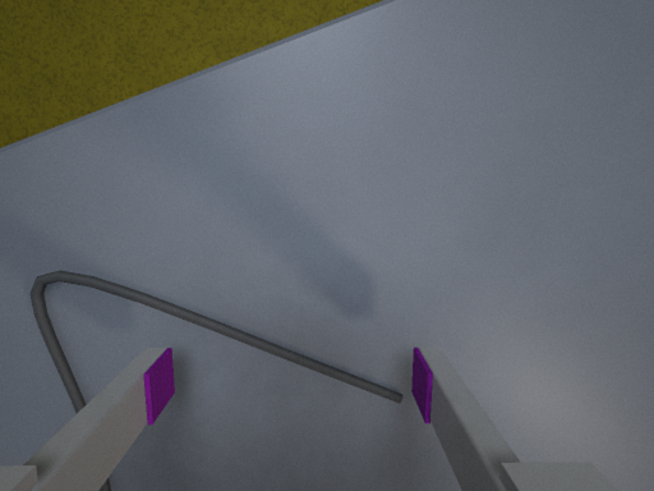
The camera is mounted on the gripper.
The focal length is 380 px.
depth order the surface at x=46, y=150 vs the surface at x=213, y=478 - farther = surface at x=213, y=478
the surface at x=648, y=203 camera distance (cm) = 15.4
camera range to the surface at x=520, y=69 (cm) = 13.9
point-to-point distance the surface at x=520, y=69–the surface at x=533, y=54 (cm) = 0.7
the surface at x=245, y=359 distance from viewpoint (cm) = 16.0
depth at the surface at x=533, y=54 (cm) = 13.8
